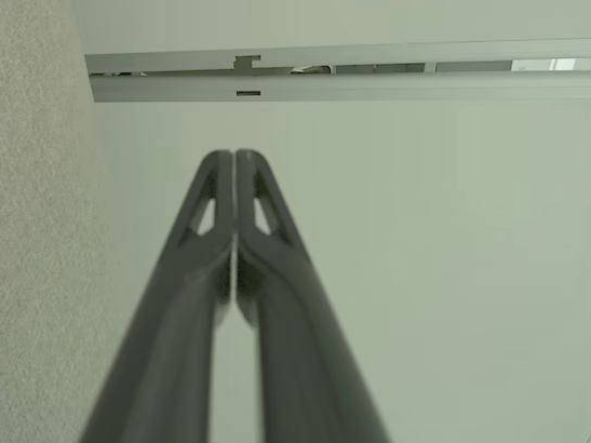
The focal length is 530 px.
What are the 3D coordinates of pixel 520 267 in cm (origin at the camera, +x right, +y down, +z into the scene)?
(38.2, 7.3, 98.4)

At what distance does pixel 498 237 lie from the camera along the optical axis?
938 mm

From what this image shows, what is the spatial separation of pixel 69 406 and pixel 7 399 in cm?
9.3

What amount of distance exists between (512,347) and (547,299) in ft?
0.423

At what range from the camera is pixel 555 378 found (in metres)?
1.185

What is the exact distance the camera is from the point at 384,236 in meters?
0.916

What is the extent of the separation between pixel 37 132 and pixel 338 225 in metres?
0.638

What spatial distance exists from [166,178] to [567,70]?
1.980 ft

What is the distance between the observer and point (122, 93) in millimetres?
719

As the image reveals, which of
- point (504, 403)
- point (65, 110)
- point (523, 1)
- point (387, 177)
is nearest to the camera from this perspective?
point (65, 110)

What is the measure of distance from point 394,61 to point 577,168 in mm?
348

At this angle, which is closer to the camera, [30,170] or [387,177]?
[30,170]

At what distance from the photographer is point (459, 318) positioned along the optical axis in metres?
1.052

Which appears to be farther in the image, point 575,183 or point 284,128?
point 575,183

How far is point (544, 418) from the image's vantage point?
127.3cm

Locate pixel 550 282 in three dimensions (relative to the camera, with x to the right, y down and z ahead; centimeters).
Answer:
(44.3, 10.1, 101.3)

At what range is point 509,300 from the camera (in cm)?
103.3

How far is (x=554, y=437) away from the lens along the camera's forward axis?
4.339 feet

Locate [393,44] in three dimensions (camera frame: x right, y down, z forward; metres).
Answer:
(0.136, -0.241, 0.716)

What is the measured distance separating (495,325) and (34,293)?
936 millimetres

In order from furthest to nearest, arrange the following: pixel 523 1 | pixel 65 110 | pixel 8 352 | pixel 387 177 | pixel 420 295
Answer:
1. pixel 420 295
2. pixel 387 177
3. pixel 523 1
4. pixel 65 110
5. pixel 8 352

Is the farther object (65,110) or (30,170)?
(65,110)

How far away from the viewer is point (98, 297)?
42.9 centimetres
